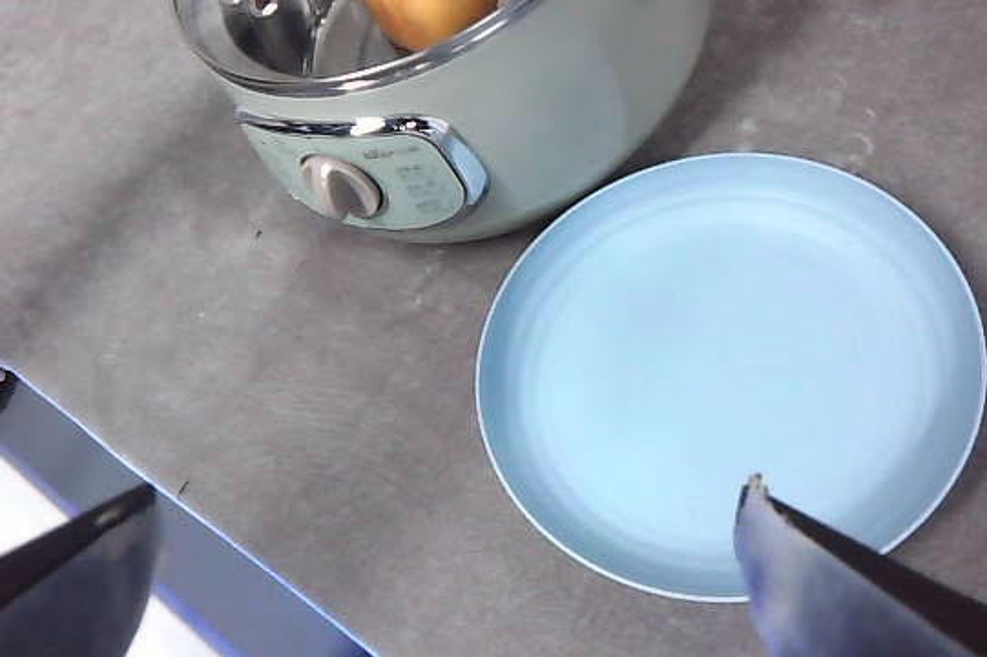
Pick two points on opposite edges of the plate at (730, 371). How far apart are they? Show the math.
Actual span ~ 20.2 cm
Edge pixels: (487, 454), (971, 291)
Apparent span = sqrt((971 - 487)**2 + (454 - 291)**2) = 511 px
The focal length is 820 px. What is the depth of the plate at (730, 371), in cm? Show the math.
Depth = focal length * actual span / apparent span = 820 * 20.2 / 511 = 32.4 cm
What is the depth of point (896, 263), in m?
0.344
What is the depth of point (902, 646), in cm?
9.3
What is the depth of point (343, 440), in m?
0.418
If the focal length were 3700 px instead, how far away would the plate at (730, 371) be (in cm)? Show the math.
Depth = focal length * actual span / apparent span = 3700 * 20.2 / 511 = 146.3 cm
